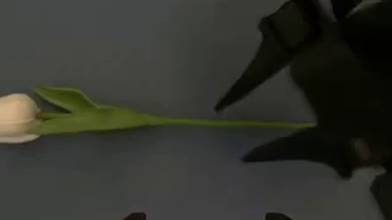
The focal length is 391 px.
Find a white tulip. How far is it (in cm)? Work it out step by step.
Position in the image: (3, 115)
Edges: (3, 96), (3, 143)
Size in the image = 143 - 96 = 47 px
Physical size ≈ 3.3 cm
Distance from the camera = focal length · physical size / size in the image = 391 · 3.3 / 47 = 27.5 cm
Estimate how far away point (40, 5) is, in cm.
29.7
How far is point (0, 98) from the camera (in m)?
0.266
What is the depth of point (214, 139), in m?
0.319
